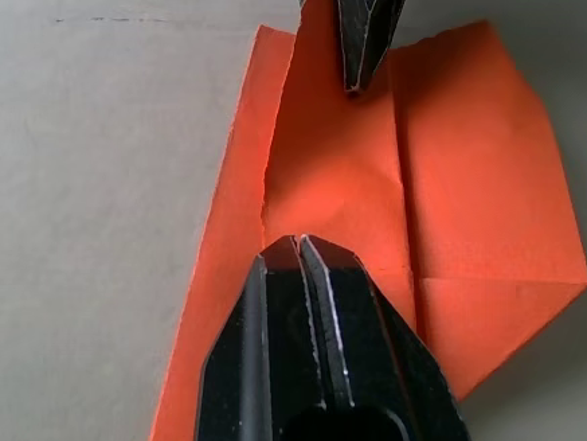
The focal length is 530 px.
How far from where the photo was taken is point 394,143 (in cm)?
12.5

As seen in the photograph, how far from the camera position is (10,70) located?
13.2 cm

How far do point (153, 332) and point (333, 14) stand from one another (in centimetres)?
8.4

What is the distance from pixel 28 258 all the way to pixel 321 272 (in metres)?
0.063

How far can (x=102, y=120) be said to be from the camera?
0.126 m

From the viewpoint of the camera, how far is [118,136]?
12.3cm

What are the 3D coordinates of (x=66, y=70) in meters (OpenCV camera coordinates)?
(-0.059, -0.039, 0.134)

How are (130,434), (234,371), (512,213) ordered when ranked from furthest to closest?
(512,213) → (130,434) → (234,371)

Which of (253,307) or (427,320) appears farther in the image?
(427,320)

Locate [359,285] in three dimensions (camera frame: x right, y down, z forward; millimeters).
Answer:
(9, 9, 71)

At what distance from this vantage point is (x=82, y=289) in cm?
10.0

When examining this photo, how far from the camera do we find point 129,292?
0.101 m

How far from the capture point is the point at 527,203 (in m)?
0.113

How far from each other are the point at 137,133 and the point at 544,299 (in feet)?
0.307

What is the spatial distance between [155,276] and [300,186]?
0.036m

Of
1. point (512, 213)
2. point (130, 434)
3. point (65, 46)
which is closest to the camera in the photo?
point (130, 434)

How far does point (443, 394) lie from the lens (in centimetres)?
6.3

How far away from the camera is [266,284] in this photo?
7.5 centimetres

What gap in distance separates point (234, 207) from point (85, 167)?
0.036 metres

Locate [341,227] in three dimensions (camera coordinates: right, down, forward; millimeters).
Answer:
(10, 1, 109)

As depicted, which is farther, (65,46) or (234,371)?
(65,46)
